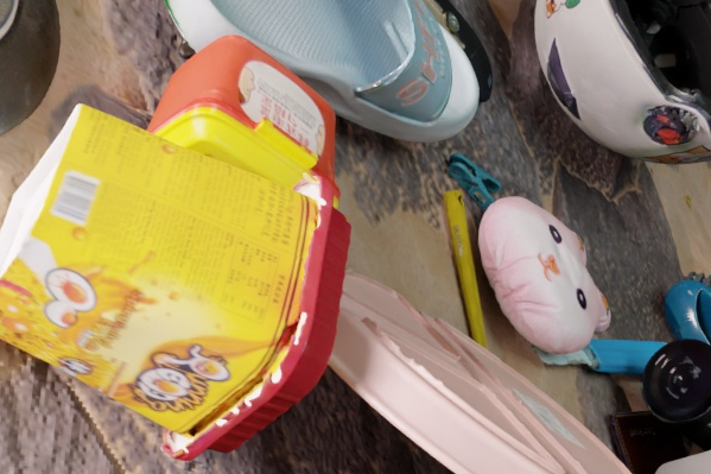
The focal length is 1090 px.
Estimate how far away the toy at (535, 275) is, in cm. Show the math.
Edge pixels: (502, 196), (574, 352)
Real span ~ 12.6 cm
Span in the image = sqrt((574 - 502)**2 + (352 - 196)**2) = 172 px
Distance from the camera = focal length * real span / span in the image = 1090 * 12.6 / 172 = 79.8 cm
